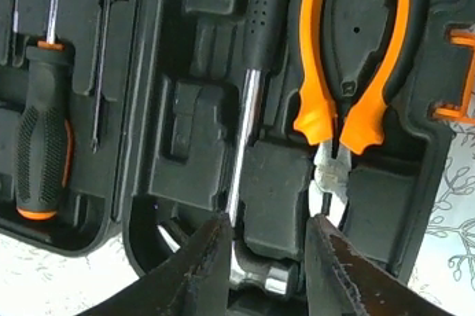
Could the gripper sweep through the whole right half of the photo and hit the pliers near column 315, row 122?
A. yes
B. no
A.
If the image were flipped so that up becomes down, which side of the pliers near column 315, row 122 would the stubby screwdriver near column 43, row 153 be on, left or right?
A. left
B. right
A.
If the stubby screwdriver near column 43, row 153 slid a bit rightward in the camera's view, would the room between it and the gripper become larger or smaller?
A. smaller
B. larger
A.
